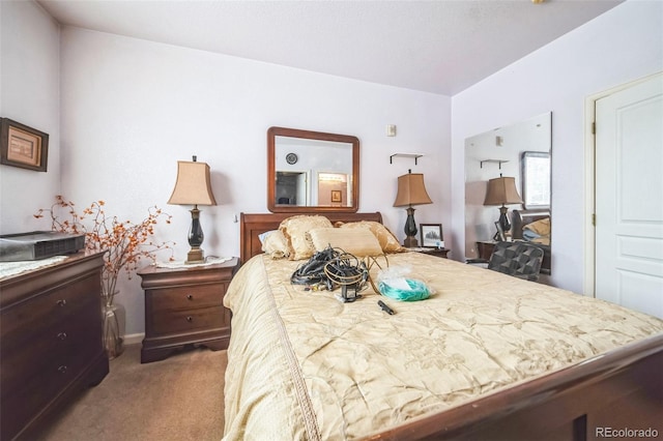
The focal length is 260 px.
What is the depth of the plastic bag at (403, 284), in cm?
117.3
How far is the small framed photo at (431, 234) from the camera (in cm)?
310.5
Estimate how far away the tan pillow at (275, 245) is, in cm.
218.6
